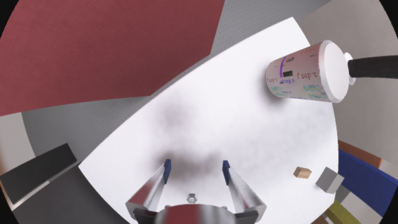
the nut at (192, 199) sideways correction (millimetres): left: 11
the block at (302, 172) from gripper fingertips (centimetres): 24.4
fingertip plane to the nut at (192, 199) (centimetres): 4.9
